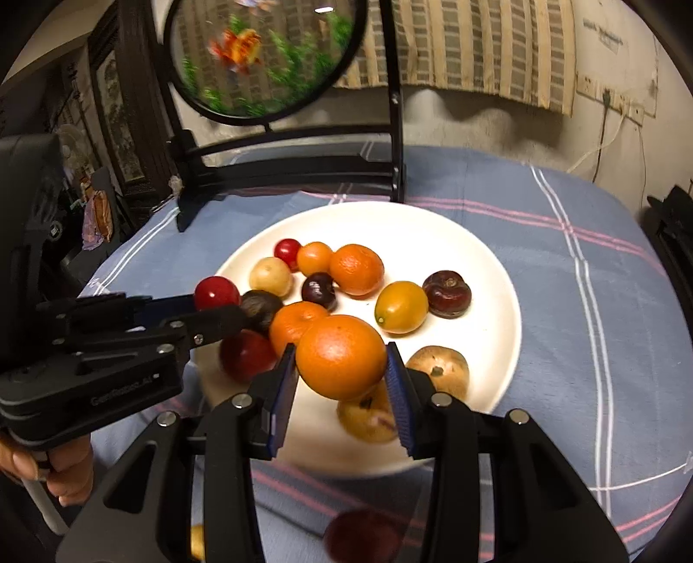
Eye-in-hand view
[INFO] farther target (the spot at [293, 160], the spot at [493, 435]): the spot at [293, 160]
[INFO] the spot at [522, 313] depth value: 187 mm
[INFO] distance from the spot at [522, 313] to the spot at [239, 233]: 323 mm
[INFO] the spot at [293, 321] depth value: 169 mm
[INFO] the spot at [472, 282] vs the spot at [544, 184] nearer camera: the spot at [472, 282]
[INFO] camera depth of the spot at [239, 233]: 315 mm
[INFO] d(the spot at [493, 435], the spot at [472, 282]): 162 mm
